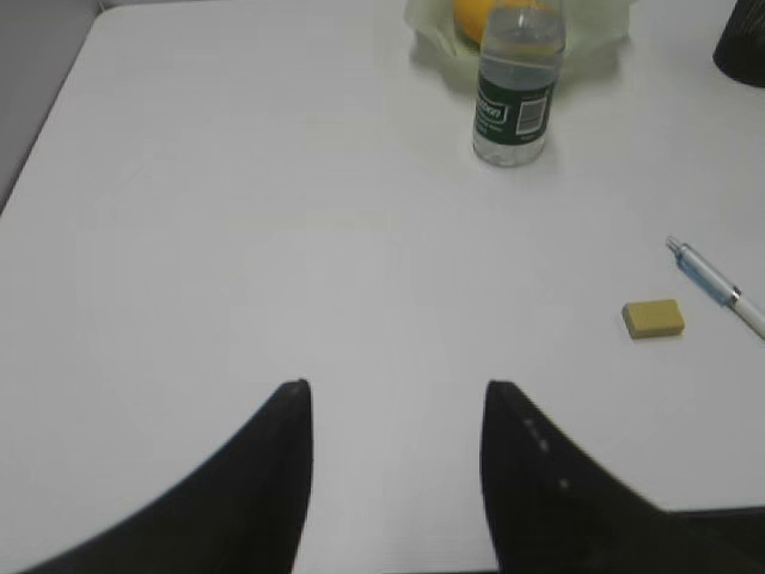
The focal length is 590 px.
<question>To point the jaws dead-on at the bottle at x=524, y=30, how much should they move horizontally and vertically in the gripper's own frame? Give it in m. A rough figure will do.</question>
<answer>0.09 m to the right, 0.08 m up</answer>
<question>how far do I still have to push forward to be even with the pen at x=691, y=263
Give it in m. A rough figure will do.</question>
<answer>~0.28 m</answer>
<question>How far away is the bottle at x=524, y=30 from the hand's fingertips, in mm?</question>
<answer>~352 mm</answer>
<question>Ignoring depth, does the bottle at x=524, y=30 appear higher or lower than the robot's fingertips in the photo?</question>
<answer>Higher</answer>
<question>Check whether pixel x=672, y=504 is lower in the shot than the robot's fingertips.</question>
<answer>Yes</answer>
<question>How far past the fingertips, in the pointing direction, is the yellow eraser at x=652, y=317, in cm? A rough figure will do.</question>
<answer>~24 cm</answer>
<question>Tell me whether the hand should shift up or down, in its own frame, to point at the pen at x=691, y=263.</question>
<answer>Down</answer>
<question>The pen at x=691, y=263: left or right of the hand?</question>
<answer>Right</answer>
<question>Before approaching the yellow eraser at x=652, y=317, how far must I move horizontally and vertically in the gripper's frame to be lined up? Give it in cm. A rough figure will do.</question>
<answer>17 cm to the right, 9 cm down</answer>
